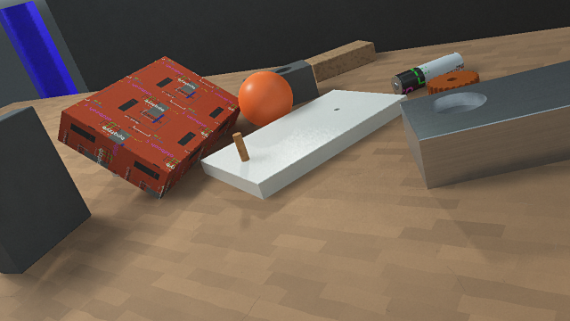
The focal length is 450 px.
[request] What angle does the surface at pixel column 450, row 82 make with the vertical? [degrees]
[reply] 86°
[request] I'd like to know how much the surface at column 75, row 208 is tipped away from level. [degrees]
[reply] 90°
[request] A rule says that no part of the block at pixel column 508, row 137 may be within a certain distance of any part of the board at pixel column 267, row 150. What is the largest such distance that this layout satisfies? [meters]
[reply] 0.04 m
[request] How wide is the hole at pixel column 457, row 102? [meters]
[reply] 0.04 m
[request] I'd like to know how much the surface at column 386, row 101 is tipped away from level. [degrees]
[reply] 1°
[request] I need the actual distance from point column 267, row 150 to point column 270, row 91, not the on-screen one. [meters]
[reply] 0.08 m
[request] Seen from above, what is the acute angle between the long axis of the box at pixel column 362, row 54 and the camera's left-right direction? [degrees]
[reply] 19°
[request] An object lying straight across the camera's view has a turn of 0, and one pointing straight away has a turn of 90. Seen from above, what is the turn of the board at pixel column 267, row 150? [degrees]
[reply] 37°
